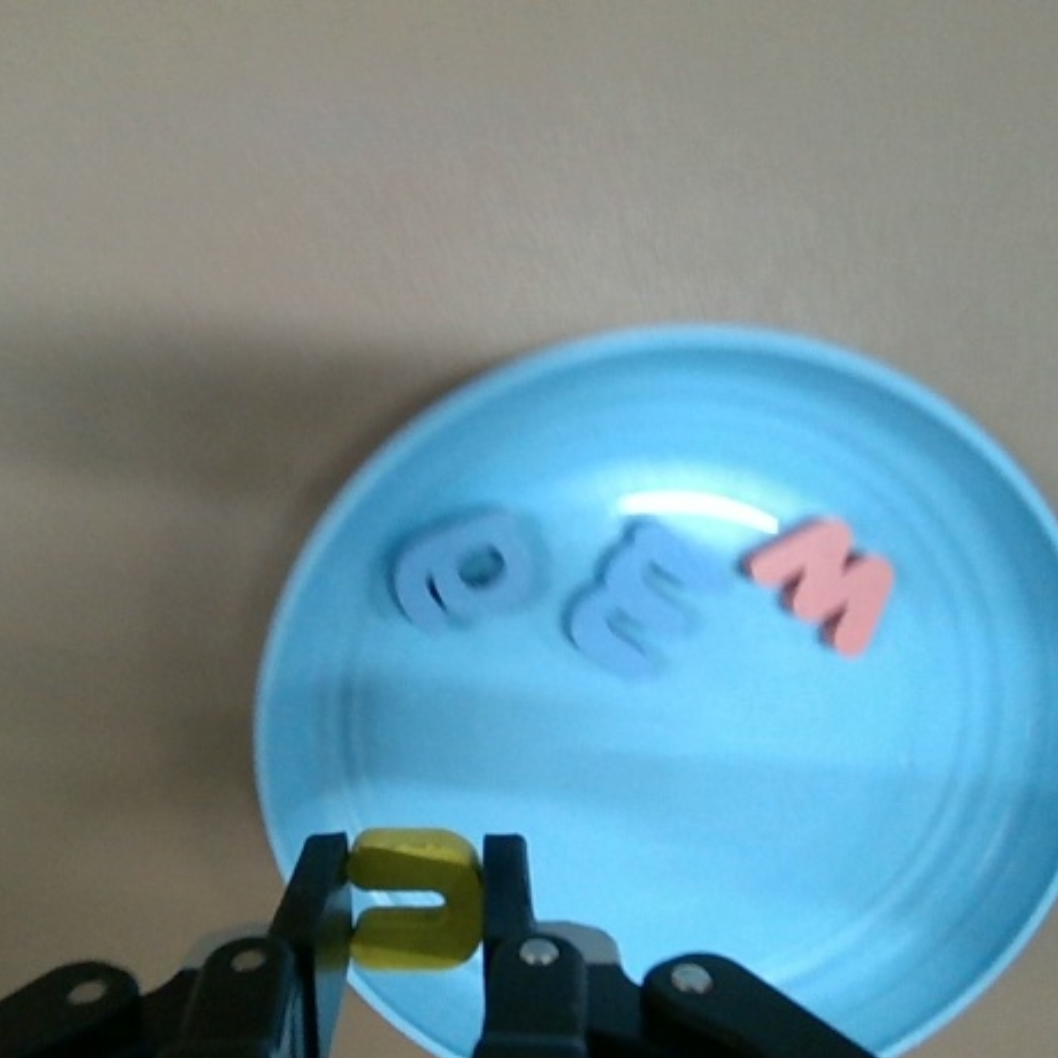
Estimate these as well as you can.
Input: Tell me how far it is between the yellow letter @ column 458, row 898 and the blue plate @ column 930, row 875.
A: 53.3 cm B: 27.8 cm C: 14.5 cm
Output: C
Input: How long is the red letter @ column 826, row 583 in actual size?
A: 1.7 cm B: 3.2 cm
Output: B
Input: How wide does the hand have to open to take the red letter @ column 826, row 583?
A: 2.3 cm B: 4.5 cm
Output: A
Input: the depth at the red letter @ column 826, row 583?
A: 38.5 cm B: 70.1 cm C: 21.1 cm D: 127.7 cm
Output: C
